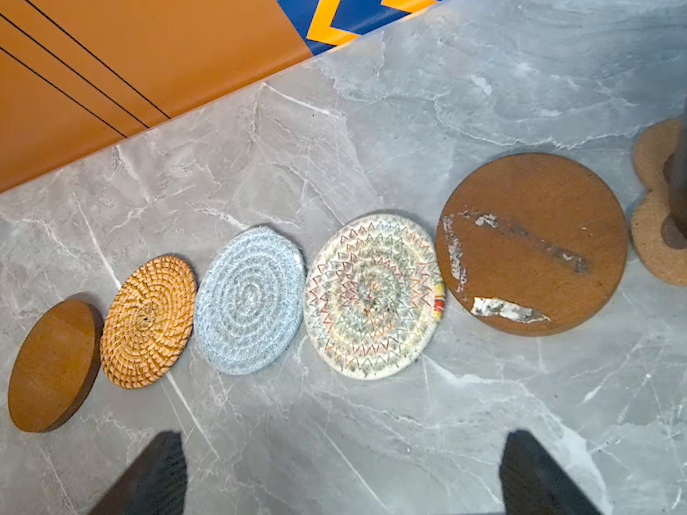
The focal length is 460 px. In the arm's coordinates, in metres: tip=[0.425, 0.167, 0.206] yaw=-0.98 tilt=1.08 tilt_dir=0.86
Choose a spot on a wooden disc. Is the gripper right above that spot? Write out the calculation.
Wooden disc: at (532, 225)
Where the gripper would land: (512, 473)
Offset right in the picture ≈ 0.037 m
Offset up in the picture ≈ 0.122 m
Picture right, in the arm's axes = (cos(yaw), sin(yaw)) = (cos(-0.98), sin(-0.98)) = (0.557, -0.830)
Picture up, in the arm's axes = (-sin(yaw), cos(yaw)) = (0.830, 0.557)
Move = offset right * picture right + offset up * picture up = 0.037 * (0.557, -0.830) + 0.122 * (0.830, 0.557) = (0.122, 0.037) m
Target = tip + move = (0.425, 0.167) + (0.122, 0.037) = (0.547, 0.204) m
Length of the move = sqrt(0.122^2 + 0.037^2) = 0.127 m
Lined up (within 0.02 m)? 0.127 >= 0.02, so no
